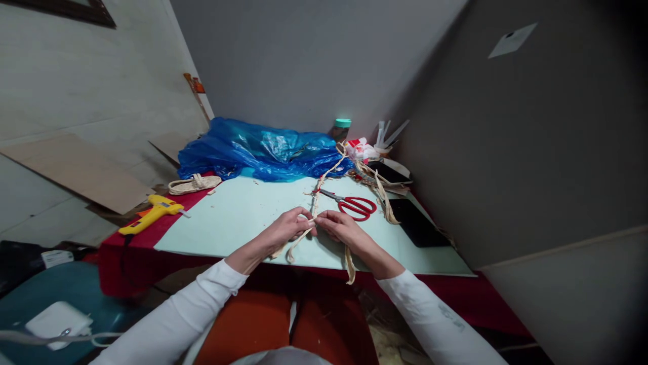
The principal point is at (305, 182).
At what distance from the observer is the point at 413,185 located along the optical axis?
0.489m

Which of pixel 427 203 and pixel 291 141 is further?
pixel 291 141

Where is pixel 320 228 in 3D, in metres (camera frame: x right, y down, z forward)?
(0.033, 0.130, 0.339)

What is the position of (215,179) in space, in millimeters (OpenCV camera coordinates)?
(-269, -13, 472)

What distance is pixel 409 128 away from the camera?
58.8 cm

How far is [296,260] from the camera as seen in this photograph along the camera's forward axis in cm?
28.4

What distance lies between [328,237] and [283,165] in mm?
348

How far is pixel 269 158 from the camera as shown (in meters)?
0.558

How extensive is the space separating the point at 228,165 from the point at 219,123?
0.255 m

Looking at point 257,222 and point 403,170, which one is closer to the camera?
point 257,222

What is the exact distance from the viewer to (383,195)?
0.428 meters

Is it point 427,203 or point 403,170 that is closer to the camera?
point 427,203

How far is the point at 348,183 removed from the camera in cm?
50.4

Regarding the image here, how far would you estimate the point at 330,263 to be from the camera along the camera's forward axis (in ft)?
0.931

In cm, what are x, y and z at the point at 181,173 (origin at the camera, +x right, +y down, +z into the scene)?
(-35.5, -3.7, 45.3)

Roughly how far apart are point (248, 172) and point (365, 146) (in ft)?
1.439

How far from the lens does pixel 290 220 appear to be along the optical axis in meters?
0.292

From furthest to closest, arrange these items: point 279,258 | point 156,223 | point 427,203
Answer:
point 427,203
point 156,223
point 279,258

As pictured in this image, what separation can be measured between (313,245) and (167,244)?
0.281m

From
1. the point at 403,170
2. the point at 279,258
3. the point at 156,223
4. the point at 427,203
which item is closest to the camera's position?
the point at 279,258

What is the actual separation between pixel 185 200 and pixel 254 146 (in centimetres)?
29.9

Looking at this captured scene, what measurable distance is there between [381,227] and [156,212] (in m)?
0.503

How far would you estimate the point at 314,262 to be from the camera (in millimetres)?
284
